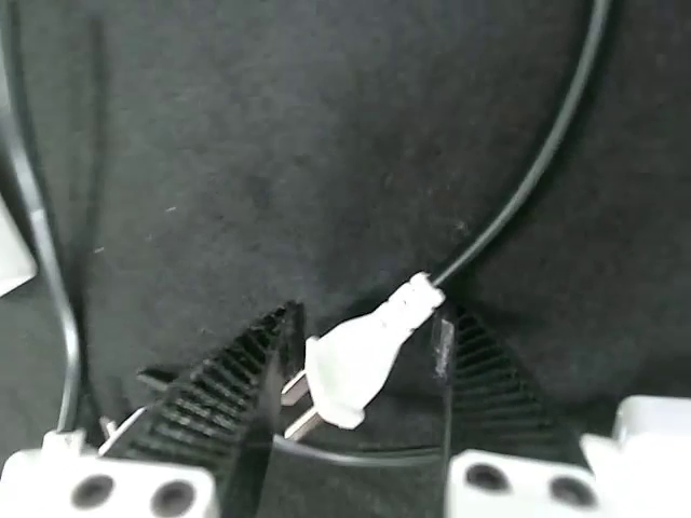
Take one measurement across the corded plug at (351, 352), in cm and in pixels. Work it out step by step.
Real size ~ 1.9 cm
Edge pixels: (324, 334), (387, 377)
Apparent size = sqrt((387 - 324)**2 + (377 - 334)**2) = 76 px
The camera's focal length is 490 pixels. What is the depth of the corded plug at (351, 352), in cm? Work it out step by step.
Depth = focal length * real size / apparent size = 490 * 1.9 / 76 = 12.2 cm
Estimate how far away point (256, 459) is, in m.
0.10
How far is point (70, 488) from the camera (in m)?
0.07
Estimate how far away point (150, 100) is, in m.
0.13
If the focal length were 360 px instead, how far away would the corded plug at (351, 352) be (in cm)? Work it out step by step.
Depth = focal length * real size / apparent size = 360 * 1.9 / 76 = 9.0 cm
